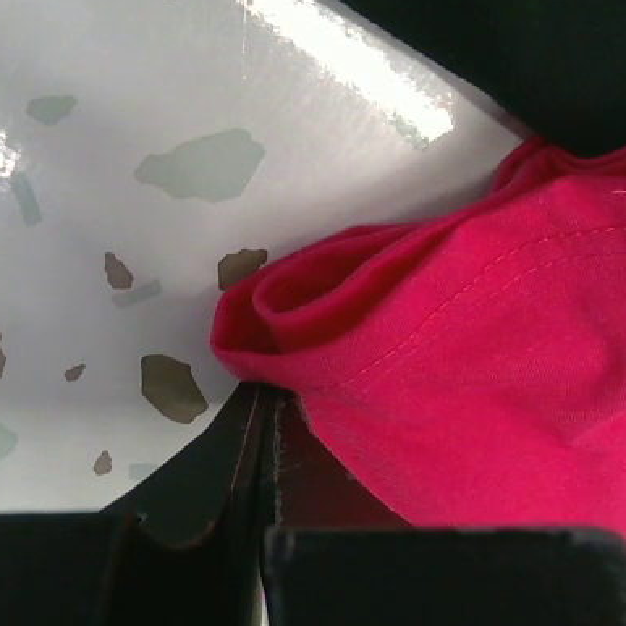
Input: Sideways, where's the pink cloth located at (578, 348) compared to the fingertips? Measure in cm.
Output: right by 7.1
